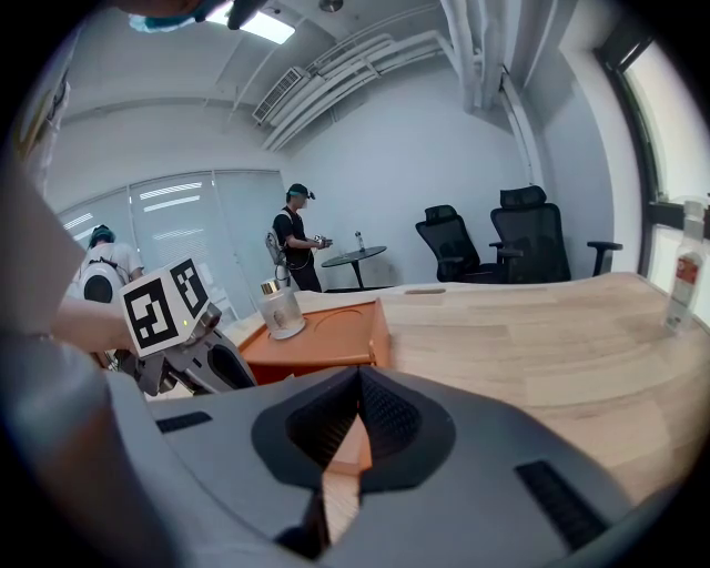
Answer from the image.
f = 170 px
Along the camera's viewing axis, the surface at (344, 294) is 65 centimetres out.
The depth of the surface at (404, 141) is 149 centimetres.
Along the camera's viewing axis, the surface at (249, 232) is 194 centimetres out.
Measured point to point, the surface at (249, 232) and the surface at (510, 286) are 254 centimetres apart.
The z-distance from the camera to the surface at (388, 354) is 25 centimetres.
